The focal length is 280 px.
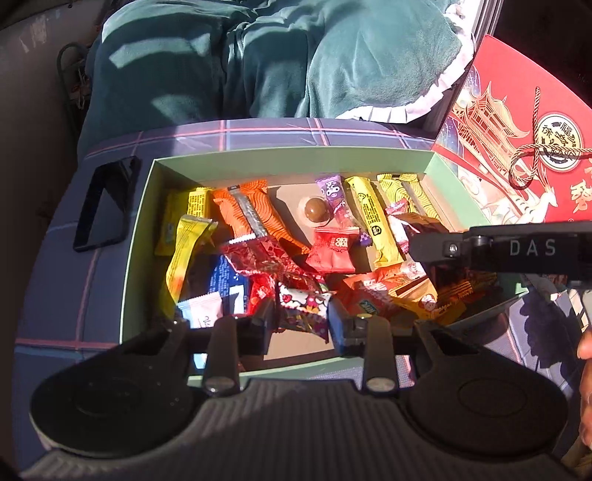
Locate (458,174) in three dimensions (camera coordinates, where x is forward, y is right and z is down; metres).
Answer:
(0.369, 0.250, -0.096)

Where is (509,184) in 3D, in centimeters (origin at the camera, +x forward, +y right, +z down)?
(29.9, 29.8, -7.4)

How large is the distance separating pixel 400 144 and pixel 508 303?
34.1cm

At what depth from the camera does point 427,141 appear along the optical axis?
0.484m

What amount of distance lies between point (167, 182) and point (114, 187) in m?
0.096

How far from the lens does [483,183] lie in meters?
0.336

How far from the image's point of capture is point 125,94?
38.5cm

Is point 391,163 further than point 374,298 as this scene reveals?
Yes

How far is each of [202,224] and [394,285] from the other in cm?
19.2

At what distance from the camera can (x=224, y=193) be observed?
306mm

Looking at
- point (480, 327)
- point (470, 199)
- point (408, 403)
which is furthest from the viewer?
point (470, 199)

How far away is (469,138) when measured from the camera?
0.330 meters

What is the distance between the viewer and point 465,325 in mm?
207

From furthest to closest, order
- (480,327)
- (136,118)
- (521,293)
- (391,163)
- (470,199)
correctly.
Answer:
1. (136,118)
2. (391,163)
3. (470,199)
4. (480,327)
5. (521,293)

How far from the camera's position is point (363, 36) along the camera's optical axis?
0.390 meters

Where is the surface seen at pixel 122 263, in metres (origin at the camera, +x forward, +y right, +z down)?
(0.254, -0.192, 0.029)

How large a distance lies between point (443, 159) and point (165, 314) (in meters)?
0.430

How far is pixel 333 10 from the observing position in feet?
1.518

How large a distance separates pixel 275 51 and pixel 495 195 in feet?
1.578

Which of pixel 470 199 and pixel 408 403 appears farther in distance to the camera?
pixel 470 199

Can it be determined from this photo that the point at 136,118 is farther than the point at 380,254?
Yes

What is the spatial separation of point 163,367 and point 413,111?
0.508 m

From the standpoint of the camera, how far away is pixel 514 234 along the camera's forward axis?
82mm
